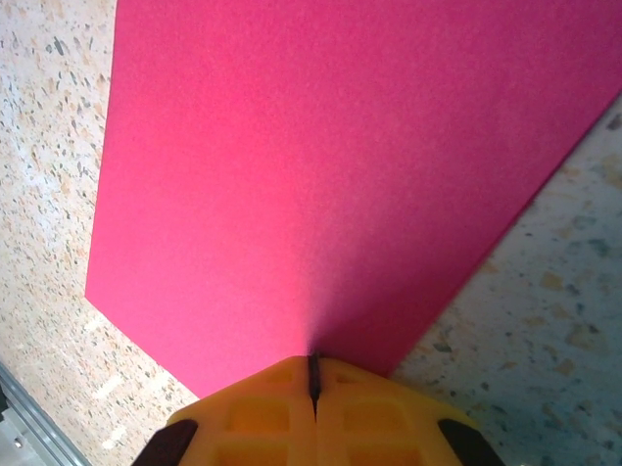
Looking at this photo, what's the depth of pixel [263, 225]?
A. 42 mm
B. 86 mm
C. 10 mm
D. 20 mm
B

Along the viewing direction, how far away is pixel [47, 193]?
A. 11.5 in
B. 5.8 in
B

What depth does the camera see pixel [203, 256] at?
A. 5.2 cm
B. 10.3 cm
B

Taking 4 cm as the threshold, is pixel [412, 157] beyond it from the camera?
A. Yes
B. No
A

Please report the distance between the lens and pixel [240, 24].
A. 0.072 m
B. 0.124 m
A

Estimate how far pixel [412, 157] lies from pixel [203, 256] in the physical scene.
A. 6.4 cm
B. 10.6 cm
A

